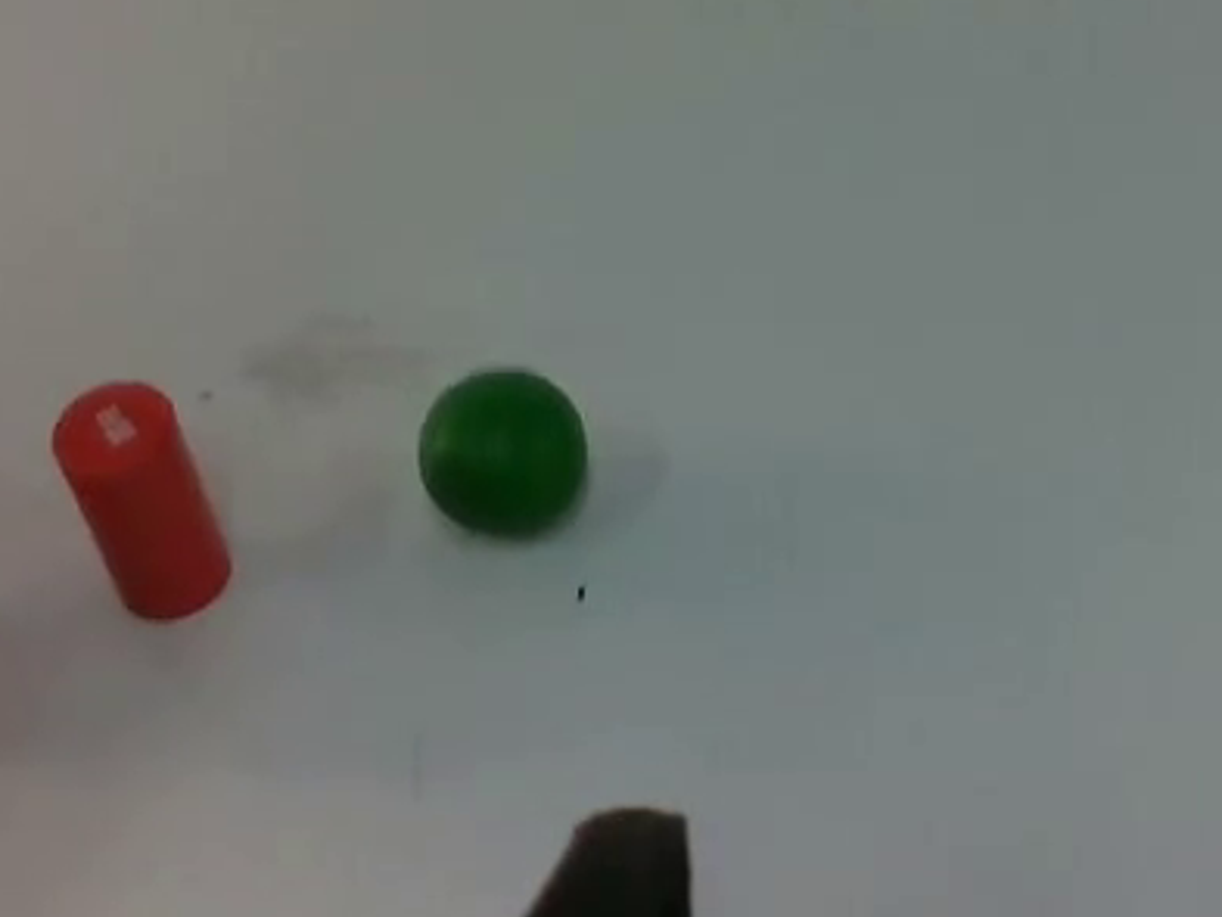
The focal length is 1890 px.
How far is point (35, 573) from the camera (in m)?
0.498
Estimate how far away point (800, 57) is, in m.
0.641
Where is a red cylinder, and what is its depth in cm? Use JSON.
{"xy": [122, 449], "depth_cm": 44.8}
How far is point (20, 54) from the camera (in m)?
0.645
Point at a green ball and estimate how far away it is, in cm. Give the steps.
Position in the image: (502, 433)
Opposite edges: (421, 453), (586, 453)
Apparent size = 586 − 421 = 165 px
True size ≈ 4.2 cm
Depth = focal length × true size ÷ apparent size = 1890 × 4.2 ÷ 165 = 48.1 cm
